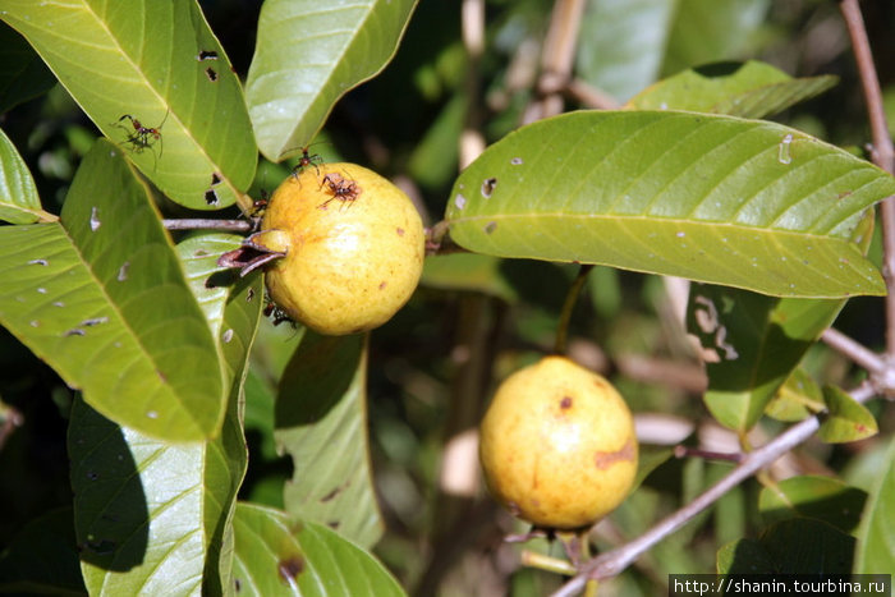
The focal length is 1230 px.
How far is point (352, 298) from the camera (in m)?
0.27
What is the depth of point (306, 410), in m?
0.33
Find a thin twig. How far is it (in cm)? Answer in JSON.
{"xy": [209, 224], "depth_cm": 27.6}
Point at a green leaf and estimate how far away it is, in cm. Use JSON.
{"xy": [675, 200], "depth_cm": 28.5}
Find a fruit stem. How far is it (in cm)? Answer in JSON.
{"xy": [569, 308], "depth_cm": 33.9}
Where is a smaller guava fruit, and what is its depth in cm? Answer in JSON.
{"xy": [340, 248], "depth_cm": 26.7}
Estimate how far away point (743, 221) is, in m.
0.28
